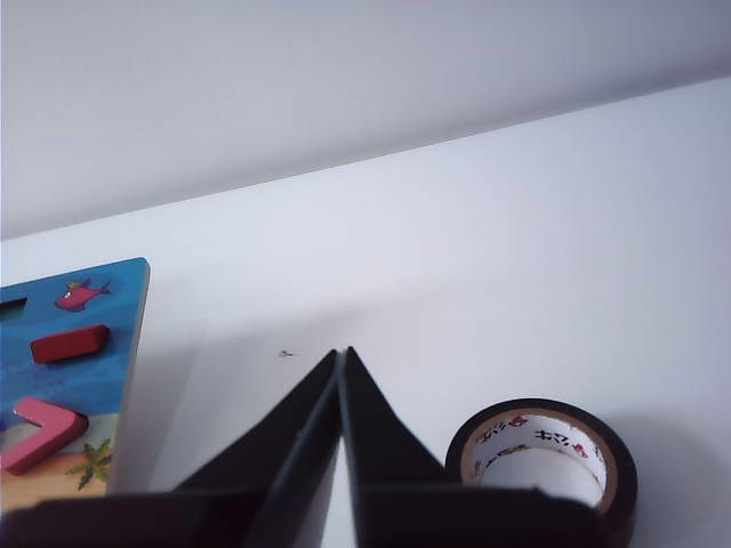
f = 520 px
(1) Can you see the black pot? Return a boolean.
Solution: false
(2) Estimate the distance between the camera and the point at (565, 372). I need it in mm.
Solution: 252 millimetres
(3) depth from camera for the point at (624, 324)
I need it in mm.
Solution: 270 millimetres
